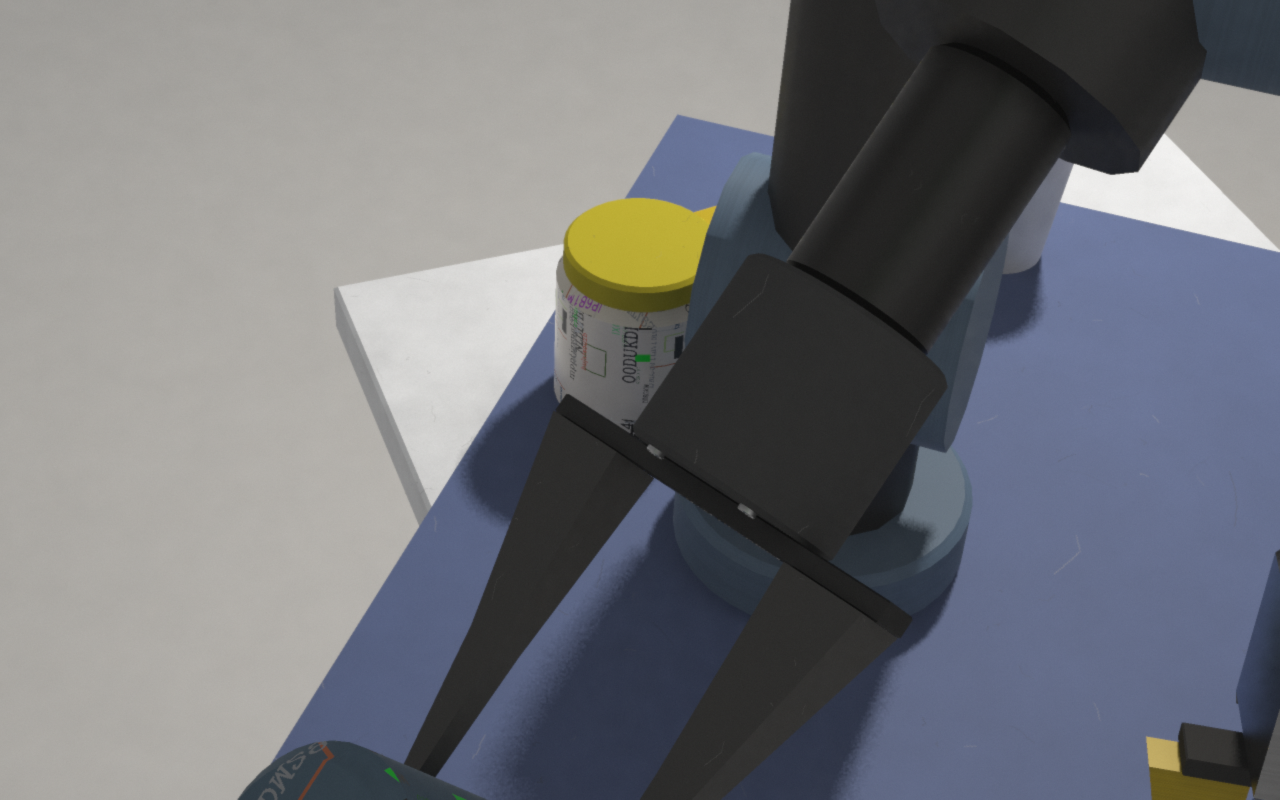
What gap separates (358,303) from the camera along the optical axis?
108.2cm

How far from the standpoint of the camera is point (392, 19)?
2.942 m

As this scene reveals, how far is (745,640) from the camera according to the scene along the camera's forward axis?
1.615 ft

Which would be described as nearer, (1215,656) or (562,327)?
(1215,656)

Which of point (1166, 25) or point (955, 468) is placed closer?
point (1166, 25)

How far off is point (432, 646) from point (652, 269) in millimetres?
201

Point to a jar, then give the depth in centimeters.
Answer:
[624,303], 95.3 centimeters

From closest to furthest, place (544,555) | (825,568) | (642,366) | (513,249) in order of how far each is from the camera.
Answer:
(825,568), (544,555), (642,366), (513,249)

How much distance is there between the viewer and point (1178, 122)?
2.824 metres

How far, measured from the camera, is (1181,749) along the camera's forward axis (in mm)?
586

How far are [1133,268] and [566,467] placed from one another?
664 millimetres

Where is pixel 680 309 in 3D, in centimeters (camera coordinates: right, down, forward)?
(1.9, -4.2, 96.2)

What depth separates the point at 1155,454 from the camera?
101.9cm

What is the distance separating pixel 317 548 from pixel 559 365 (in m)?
1.190

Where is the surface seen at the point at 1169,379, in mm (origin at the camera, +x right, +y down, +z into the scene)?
(271, -10, 1063)

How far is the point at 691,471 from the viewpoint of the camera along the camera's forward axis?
0.512 metres

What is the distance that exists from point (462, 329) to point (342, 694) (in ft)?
0.821

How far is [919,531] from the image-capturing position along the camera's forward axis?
92.1cm
